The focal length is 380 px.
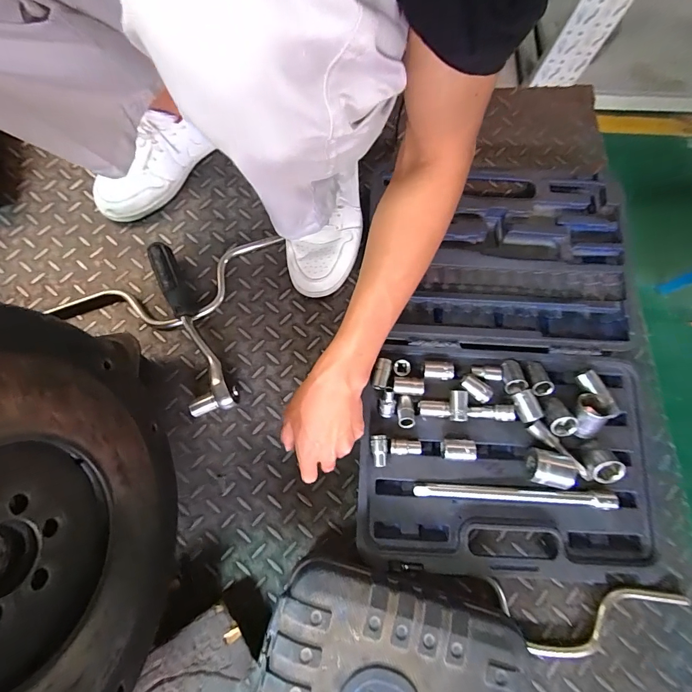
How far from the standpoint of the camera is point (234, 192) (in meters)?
0.592

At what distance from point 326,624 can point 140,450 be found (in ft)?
0.859

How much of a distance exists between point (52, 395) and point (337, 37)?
0.283 m

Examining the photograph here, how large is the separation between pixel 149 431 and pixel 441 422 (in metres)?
0.340

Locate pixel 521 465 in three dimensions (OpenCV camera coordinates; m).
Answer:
(0.226, 0.153, 0.486)

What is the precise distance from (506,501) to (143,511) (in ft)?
1.354

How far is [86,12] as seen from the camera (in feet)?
1.012

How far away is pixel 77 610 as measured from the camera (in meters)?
0.268

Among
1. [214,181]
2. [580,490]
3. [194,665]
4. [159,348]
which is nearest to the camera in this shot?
[194,665]

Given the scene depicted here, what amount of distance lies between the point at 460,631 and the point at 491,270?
1.478 ft

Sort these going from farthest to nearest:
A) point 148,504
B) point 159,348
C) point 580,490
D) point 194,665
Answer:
point 159,348, point 580,490, point 194,665, point 148,504

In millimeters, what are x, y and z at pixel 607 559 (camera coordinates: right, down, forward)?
(321, 262, 462)

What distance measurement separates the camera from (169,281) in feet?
1.669

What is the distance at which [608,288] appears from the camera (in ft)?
1.760

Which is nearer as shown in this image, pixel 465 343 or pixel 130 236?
pixel 465 343

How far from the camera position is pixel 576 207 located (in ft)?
1.851

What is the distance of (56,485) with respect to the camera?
272mm

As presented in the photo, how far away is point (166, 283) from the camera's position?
0.509 meters

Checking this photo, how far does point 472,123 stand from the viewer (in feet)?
1.000

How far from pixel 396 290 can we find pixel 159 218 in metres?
0.418

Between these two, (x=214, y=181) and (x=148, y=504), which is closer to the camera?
(x=148, y=504)

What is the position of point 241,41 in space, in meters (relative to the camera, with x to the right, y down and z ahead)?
(-0.039, -0.113, 0.140)
